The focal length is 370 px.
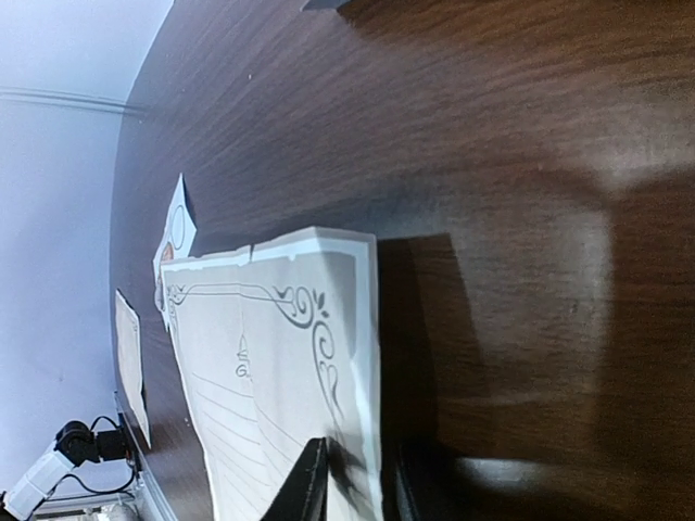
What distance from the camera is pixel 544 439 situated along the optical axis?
6.6 cm

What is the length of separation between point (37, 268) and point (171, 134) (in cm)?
67.2

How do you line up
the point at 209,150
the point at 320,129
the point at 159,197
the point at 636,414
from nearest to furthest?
the point at 636,414 → the point at 320,129 → the point at 209,150 → the point at 159,197

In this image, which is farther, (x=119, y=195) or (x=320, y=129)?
(x=119, y=195)

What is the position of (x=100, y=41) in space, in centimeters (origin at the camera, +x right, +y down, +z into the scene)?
(-47.6, -40.9, 49.8)

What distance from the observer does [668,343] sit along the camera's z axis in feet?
0.162

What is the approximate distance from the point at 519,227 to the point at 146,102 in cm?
54.6

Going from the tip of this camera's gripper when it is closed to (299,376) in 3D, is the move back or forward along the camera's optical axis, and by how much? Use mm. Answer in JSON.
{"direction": "forward", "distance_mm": 27}

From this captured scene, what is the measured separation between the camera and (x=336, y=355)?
103 mm

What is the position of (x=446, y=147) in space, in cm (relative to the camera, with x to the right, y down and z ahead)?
(2.4, -2.8, 8.8)

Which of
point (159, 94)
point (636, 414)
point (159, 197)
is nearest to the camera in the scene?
point (636, 414)

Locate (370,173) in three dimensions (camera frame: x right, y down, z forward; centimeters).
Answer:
(0.6, -2.5, 10.8)

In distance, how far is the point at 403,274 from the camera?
0.322 ft

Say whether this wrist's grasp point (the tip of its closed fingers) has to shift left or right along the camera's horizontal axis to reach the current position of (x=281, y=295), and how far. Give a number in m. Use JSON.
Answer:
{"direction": "left", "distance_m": 0.026}

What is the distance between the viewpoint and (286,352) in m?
0.125

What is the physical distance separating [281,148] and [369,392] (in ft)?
0.335

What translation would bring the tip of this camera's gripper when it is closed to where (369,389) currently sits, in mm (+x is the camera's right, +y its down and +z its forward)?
(3, -20, 0)

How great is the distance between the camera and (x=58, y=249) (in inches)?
26.51

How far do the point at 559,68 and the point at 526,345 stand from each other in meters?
0.061

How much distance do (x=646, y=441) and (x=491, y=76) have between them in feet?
0.289

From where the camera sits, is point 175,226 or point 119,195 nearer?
point 175,226

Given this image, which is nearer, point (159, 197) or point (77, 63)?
point (159, 197)

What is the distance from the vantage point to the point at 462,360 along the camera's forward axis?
0.084m

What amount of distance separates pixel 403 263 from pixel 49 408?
3.173 feet

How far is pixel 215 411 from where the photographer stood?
0.629ft

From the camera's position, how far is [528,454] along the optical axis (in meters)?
0.069

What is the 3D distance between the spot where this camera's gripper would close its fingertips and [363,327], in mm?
37
